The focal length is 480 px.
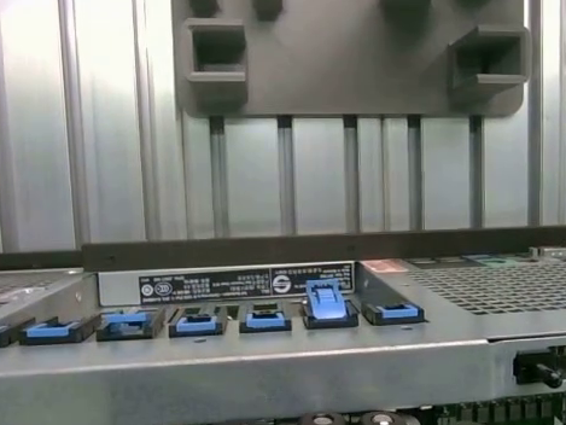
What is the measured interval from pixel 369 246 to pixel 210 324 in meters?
0.152

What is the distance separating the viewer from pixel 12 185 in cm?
27.9

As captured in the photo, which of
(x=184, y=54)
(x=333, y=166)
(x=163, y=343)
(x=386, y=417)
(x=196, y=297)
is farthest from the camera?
(x=333, y=166)

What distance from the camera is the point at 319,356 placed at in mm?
119

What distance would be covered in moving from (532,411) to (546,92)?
201 millimetres

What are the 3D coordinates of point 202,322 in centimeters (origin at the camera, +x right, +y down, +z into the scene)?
(-2.3, 3.2, 14.0)

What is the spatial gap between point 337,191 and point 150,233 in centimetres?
11.3

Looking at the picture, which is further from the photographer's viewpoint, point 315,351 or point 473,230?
point 473,230

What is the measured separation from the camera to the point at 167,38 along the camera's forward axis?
0.281 metres

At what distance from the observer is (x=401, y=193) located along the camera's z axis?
0.290 m

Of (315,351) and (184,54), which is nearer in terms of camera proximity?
(315,351)

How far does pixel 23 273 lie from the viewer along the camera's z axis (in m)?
0.272

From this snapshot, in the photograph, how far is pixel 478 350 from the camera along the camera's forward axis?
0.121m

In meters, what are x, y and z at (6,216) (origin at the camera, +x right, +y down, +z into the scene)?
(-0.155, 0.003, 0.279)

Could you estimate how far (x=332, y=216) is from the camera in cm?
28.8

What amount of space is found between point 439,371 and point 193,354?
0.064 metres

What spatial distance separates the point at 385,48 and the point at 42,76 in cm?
19.6

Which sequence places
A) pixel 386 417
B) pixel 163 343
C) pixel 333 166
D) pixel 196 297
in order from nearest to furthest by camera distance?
pixel 386 417
pixel 163 343
pixel 196 297
pixel 333 166

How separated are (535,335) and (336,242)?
0.154 metres

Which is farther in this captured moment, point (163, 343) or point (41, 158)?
point (41, 158)

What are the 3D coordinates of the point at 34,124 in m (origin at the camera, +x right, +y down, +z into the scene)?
(-0.139, -0.049, 0.279)

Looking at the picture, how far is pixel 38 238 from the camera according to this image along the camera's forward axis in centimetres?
28.0

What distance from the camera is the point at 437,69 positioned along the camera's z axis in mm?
285
